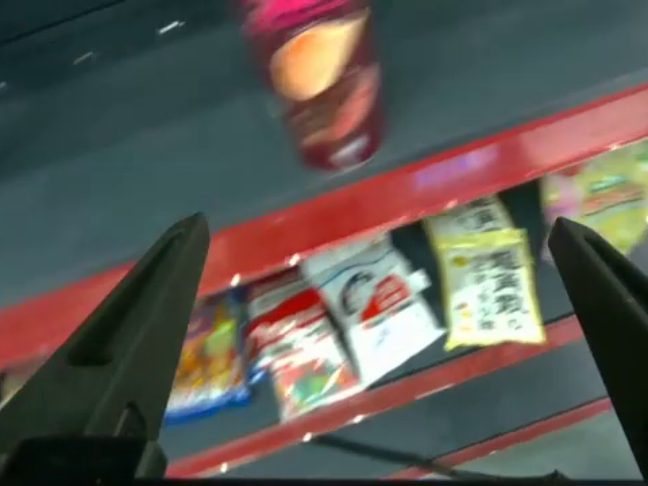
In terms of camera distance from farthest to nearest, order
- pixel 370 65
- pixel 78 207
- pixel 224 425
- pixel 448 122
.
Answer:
pixel 224 425 > pixel 78 207 > pixel 448 122 > pixel 370 65

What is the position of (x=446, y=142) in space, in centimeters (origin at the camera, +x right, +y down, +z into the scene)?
(8.2, -6.7, 29.7)

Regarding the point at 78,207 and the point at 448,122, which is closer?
the point at 448,122

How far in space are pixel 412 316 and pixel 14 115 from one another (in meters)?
0.542

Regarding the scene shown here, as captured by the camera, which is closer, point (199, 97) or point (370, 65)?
point (370, 65)

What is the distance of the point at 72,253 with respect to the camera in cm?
32.9

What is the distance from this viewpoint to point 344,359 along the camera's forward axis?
65.1cm

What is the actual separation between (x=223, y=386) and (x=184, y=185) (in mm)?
411

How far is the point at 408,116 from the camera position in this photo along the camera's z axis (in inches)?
12.60

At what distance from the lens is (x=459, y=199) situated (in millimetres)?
310

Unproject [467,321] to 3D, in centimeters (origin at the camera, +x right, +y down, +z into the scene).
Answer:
(20.8, 11.4, 63.1)

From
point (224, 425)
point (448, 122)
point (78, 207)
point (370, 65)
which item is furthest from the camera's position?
point (224, 425)

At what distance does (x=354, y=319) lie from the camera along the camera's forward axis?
662mm

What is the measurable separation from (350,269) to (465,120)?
413 mm

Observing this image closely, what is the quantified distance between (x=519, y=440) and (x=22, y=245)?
37.56 inches

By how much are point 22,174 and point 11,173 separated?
13 mm

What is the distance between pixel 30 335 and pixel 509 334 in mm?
548

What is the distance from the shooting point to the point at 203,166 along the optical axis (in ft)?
1.146

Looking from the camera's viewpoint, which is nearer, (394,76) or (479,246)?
(394,76)

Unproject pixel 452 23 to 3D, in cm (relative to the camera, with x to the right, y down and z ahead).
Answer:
(11.1, -18.9, 38.1)

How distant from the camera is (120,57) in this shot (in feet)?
1.639

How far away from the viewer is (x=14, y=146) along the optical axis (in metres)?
0.448

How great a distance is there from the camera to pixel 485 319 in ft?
2.055
